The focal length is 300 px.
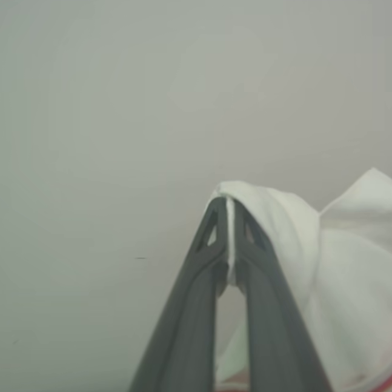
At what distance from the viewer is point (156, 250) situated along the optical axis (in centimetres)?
44.1

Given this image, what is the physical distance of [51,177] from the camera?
16.00 inches

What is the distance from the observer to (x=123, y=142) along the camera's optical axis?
382mm

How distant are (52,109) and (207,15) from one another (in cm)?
21.0

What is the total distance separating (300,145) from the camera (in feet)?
1.225

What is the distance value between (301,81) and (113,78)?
0.737 feet

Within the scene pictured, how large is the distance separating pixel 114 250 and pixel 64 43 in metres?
0.264

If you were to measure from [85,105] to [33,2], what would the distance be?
0.112 meters

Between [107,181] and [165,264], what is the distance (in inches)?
5.69

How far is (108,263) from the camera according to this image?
44.6cm

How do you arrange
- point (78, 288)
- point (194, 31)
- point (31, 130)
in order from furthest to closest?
point (78, 288) > point (31, 130) > point (194, 31)

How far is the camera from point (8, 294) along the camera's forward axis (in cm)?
45.3

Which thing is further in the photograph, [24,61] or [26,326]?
[26,326]

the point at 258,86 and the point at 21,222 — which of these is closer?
the point at 258,86

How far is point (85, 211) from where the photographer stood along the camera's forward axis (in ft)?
1.374

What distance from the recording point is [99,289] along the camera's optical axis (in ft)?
1.508

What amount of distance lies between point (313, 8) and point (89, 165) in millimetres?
332

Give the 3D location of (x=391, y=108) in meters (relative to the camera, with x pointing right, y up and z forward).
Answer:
(0.258, 0.117, 0.356)

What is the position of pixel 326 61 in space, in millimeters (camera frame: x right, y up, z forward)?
(161, 167, 341)

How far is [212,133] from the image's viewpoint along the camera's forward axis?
1.221 ft

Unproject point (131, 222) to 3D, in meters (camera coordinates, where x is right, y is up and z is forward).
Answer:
(-0.087, -0.035, 0.424)

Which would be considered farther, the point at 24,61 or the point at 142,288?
the point at 142,288

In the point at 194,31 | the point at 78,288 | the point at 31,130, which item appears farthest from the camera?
the point at 78,288
